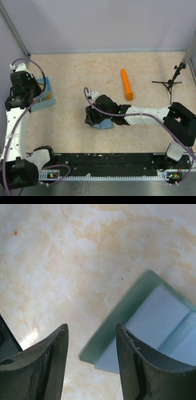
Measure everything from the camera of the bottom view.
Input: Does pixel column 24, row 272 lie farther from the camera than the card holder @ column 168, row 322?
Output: yes
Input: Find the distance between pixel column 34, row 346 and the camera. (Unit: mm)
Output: About 95 millimeters from the camera.
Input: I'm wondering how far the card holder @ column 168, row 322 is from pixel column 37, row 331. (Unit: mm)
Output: Just about 187 millimeters.
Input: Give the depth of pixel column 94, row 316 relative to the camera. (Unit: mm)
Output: That's 228 millimeters.
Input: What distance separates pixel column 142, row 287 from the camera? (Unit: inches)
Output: About 6 inches from the camera.
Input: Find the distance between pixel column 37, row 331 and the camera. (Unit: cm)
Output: Looks like 27 centimeters.
